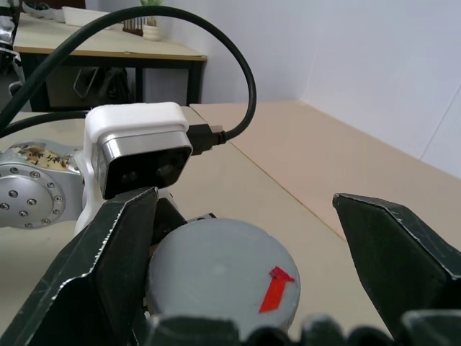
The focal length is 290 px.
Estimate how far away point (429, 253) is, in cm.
6.0
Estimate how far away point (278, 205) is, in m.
0.417
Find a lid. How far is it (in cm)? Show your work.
Location: (224, 277)
Endpoints: (153, 255), (300, 294)
Size in the image = √((300 - 153)² + (294 - 255)²) = 152 px
Physical size ≈ 4.5 cm
Depth = focal length × physical size / size in the image = 290 × 4.5 / 152 = 8.6 cm
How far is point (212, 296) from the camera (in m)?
0.076
